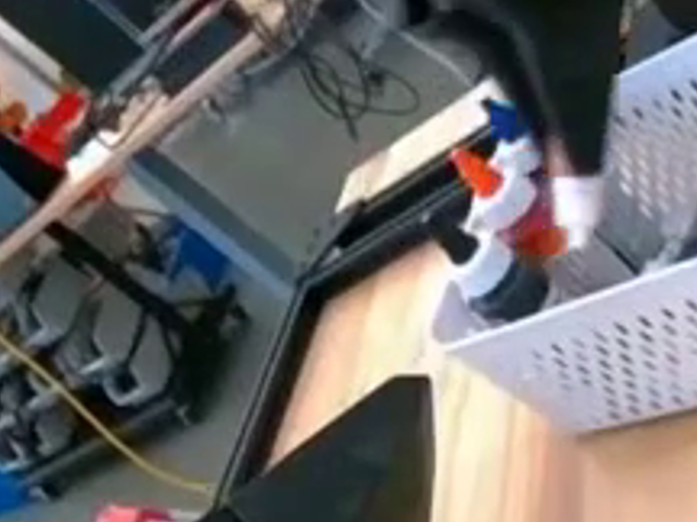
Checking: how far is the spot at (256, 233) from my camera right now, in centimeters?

about 336.2cm

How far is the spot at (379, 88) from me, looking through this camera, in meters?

about 3.587m

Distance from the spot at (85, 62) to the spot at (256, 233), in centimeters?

about 275.2cm

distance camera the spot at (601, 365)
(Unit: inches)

about 17.0in

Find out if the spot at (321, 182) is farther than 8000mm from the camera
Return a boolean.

false

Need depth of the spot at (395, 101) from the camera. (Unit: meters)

about 3.559m

